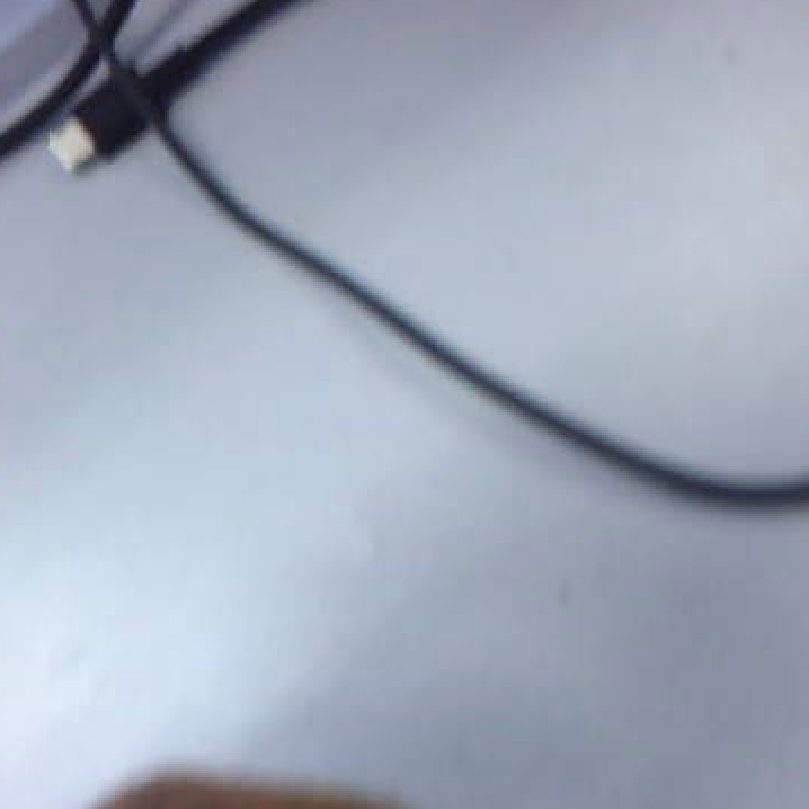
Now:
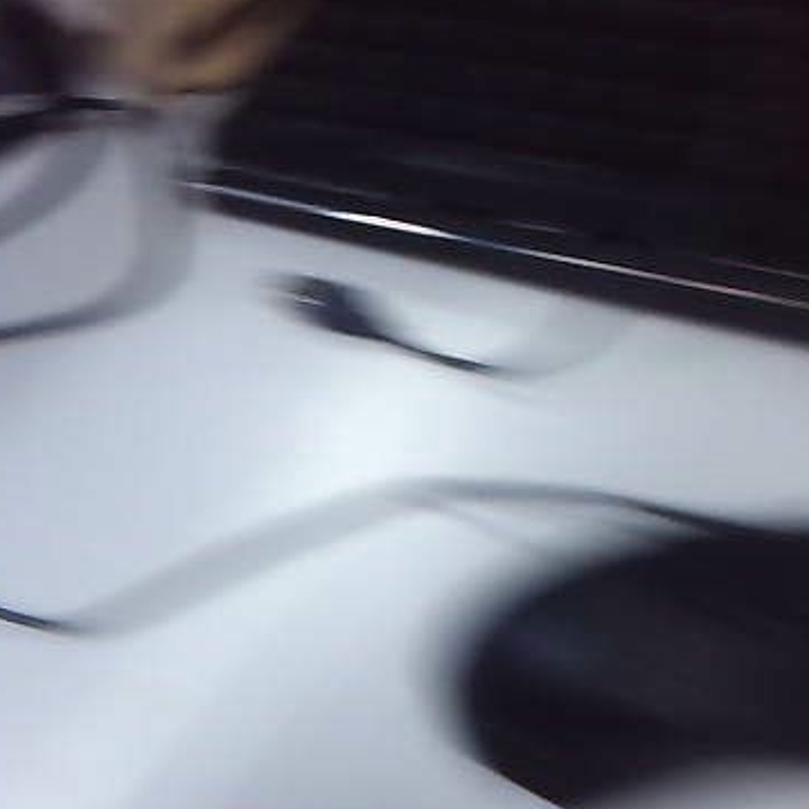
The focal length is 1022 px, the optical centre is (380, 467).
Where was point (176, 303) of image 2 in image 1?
out of view
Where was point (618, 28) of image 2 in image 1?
out of view
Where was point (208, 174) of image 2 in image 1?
out of view
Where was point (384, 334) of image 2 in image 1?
out of view
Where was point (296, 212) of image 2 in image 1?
out of view
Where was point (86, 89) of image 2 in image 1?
out of view
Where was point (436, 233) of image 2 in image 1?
out of view
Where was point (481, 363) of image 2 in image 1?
out of view
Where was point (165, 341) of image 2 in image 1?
out of view
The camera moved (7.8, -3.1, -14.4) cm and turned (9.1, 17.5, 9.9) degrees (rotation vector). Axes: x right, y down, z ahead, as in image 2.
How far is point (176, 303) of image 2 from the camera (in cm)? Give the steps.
In image 1: out of view, so can't triangulate
Depth ≈ 35.6 cm
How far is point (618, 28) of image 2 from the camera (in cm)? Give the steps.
In image 1: out of view, so can't triangulate
Depth ≈ 33.6 cm
